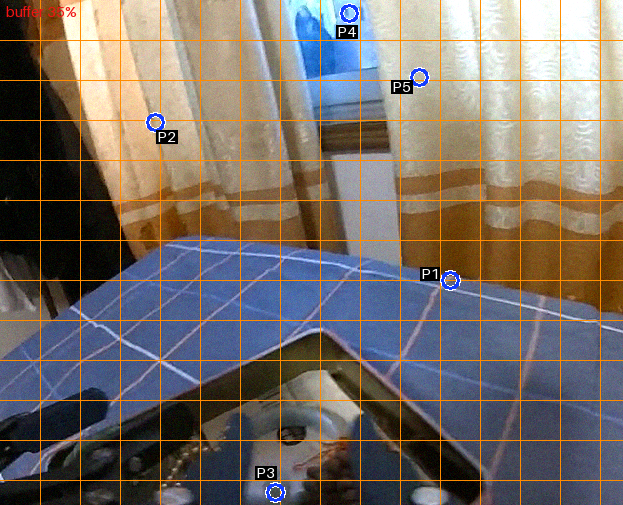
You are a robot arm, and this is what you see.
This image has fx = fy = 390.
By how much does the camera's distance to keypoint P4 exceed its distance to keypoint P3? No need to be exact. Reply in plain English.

Close to 1.04 m.

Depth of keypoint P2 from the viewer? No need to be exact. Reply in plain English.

I'd estimate 0.89 m.

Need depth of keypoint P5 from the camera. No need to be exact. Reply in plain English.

Approximately 0.56 m.

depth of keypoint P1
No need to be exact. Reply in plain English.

The camera is 0.33 m from keypoint P1.

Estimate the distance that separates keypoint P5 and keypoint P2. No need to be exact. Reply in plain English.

0.65 m or so.

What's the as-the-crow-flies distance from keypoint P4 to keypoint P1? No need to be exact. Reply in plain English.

Just about 1.27 m.

